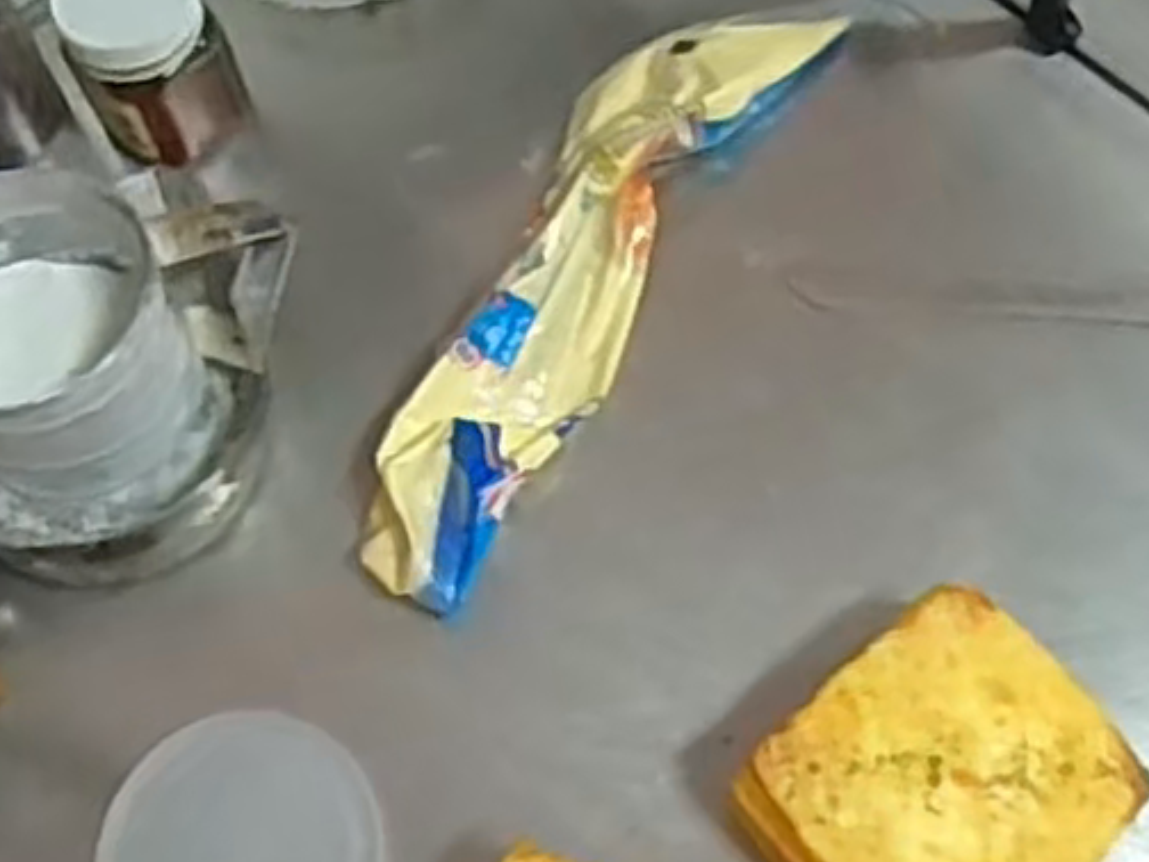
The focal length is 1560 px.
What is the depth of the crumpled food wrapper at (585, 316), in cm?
71.0
